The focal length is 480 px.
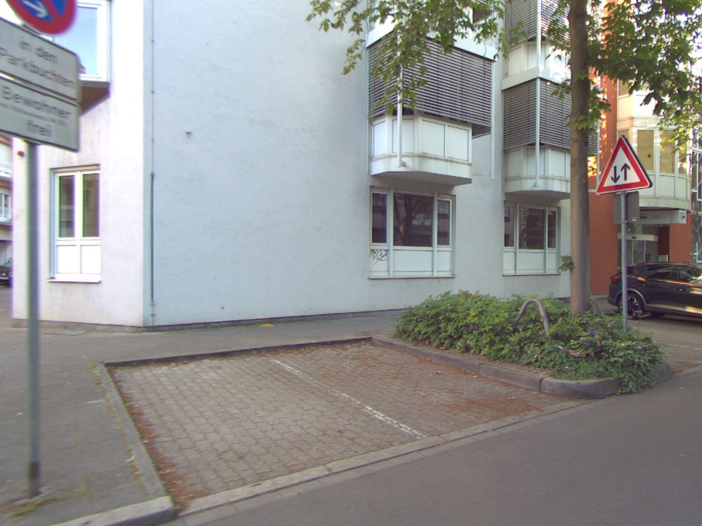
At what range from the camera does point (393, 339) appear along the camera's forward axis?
26.7 feet

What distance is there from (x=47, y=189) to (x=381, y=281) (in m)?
7.08

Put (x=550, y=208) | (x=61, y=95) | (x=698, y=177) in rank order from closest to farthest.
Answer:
1. (x=61, y=95)
2. (x=550, y=208)
3. (x=698, y=177)

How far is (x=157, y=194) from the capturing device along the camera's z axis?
30.0ft

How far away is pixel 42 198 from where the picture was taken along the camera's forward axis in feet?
33.1

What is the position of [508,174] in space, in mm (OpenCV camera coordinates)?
(4619, -2485, 13594)

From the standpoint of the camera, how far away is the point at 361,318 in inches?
418

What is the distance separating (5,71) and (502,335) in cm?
593

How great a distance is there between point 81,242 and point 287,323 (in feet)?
13.6

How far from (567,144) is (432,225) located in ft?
20.3

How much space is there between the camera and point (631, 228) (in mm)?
20920

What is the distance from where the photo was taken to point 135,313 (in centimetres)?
908

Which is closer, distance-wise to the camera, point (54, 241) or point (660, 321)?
point (54, 241)

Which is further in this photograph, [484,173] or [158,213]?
[484,173]

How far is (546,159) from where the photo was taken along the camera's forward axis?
13.1 m

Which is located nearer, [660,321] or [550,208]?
[660,321]

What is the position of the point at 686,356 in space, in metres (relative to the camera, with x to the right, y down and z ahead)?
(5.42, 1.46, 7.27)

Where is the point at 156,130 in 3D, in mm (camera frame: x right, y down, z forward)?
(-3474, -2312, 9092)

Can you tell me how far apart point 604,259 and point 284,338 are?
13961mm

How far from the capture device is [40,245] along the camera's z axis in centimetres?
1008

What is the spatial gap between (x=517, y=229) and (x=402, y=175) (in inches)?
304

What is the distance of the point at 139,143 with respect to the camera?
29.5 ft

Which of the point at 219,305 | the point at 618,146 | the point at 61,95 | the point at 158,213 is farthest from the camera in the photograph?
the point at 219,305
